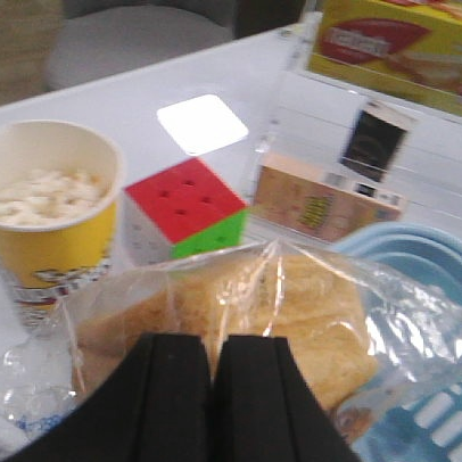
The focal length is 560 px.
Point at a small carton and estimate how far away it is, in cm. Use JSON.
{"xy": [455, 57], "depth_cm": 52.0}
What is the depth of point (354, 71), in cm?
56.8
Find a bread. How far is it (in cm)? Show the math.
Pixel: (300, 298)
Edges: (85, 319), (367, 333)
Apparent span = √((367 − 85)² + (333 − 319)²) = 282 px
Real span ≈ 7.7 cm
Distance from the camera = focal length × real span ÷ apparent span = 560 × 7.7 ÷ 282 = 15.3 cm
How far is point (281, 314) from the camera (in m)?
0.144
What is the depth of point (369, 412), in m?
0.155
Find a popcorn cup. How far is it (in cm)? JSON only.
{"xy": [46, 262], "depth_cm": 42.2}
